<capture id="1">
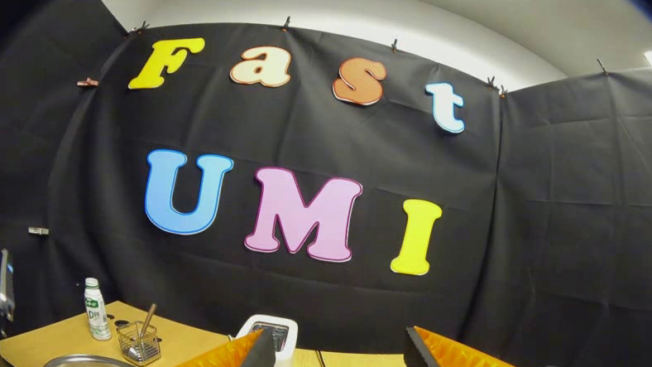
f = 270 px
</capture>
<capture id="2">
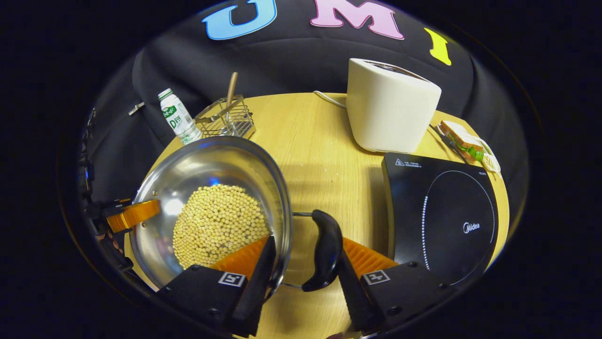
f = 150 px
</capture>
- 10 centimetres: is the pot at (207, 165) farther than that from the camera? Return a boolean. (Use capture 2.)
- true
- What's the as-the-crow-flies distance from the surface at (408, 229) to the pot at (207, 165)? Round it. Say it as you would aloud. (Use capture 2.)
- twenty-eight centimetres
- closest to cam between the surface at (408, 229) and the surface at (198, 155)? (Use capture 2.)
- the surface at (408, 229)
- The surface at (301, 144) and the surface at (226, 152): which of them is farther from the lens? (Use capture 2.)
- the surface at (301, 144)
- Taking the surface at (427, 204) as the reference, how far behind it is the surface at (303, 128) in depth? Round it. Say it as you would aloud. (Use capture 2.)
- nineteen centimetres
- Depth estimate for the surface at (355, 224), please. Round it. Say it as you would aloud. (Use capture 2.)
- eighteen centimetres
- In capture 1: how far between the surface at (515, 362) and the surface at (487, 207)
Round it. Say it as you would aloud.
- seventy-seven centimetres
